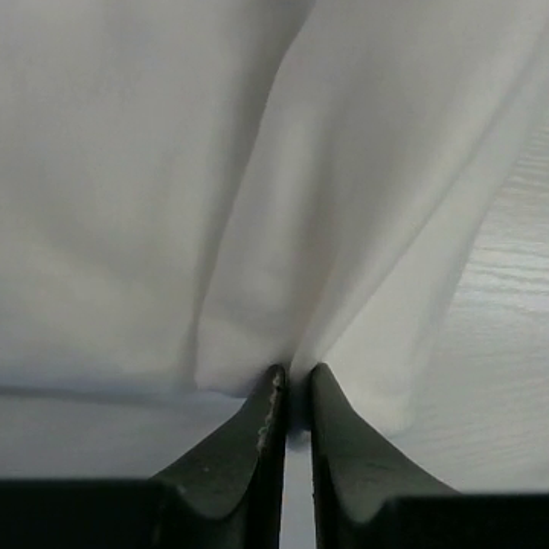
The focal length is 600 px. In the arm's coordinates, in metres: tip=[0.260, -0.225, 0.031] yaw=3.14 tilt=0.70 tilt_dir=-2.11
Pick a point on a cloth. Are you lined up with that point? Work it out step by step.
Cloth: at (263, 163)
Where the gripper would land if it went straight down: (273, 358)
Error right in the picture: about 0.002 m
Error up in the picture: about 0.051 m
Picture right, in the arm's axes = (cos(yaw), sin(yaw)) = (cos(3.14), sin(3.14)) = (-1.000, 0.002)
Picture up, in the arm's axes = (-sin(yaw), cos(yaw)) = (-0.002, -1.000)
Move = error right * picture right + error up * picture up = 0.002 * (-1.000, 0.002) + 0.051 * (-0.002, -1.000) = (-0.002, -0.051) m
New position = tip + move = (0.260, -0.225) + (-0.002, -0.051) = (0.258, -0.276) m
Distance to move = sqrt((-0.002)^2 + (-0.051)^2) = 0.051 m
Lined up (within 0.02 m)? 0.051 >= 0.02, so no
